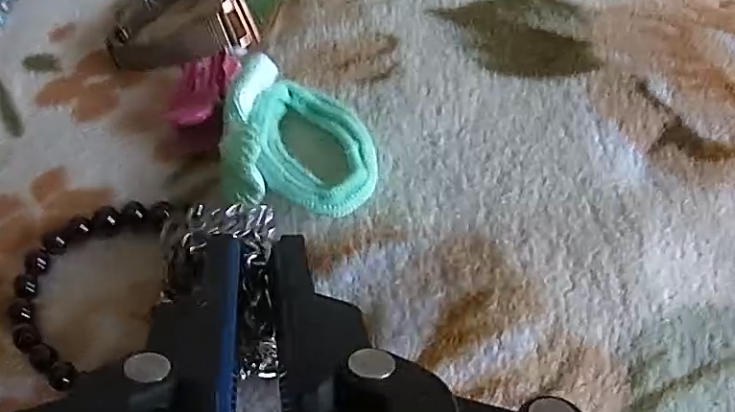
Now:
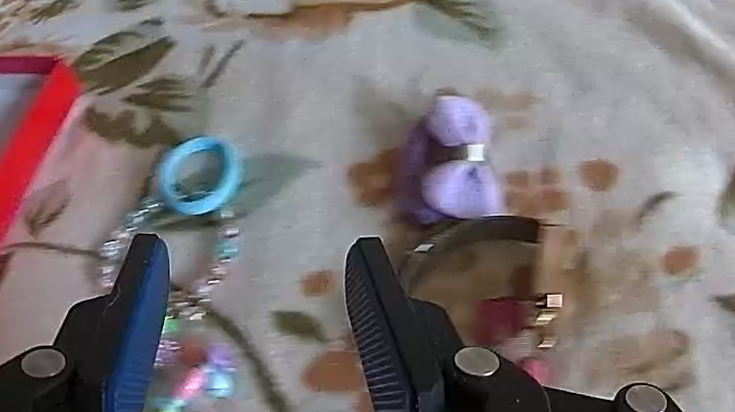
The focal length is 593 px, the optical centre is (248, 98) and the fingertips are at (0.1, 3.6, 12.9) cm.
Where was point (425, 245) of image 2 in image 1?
out of view
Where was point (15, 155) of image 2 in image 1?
out of view
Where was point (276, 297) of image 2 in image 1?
[29, 47]
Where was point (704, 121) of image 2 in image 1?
out of view
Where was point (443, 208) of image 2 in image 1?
out of view
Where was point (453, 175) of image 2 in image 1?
out of view
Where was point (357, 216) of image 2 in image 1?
out of view
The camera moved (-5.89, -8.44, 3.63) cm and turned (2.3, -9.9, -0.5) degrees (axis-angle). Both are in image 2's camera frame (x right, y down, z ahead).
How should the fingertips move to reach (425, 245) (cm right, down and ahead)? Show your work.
Same point in image 1: out of view, so can't triangulate
Estimated depth ≈ 19.4 cm
Right of the camera ≈ 6.1 cm
Down from the camera ≈ 5.1 cm
From the fingertips = (right, down, depth) − fingertips = (6.1, 5.1, 19.4) − (0.1, 3.6, 12.9) = (6.0, 1.5, 6.5) cm
Between the fingers? no
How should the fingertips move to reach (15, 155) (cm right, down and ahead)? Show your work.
Same point in image 1: out of view, so can't triangulate
Estimated depth ≈ 28.4 cm
Right of the camera ≈ -11.8 cm
Down from the camera ≈ 2.9 cm
From the fingertips = (right, down, depth) − fingertips = (-11.8, 2.9, 28.4) − (0.1, 3.6, 12.9) = (-11.9, -0.7, 15.5) cm
Between the fingers? no
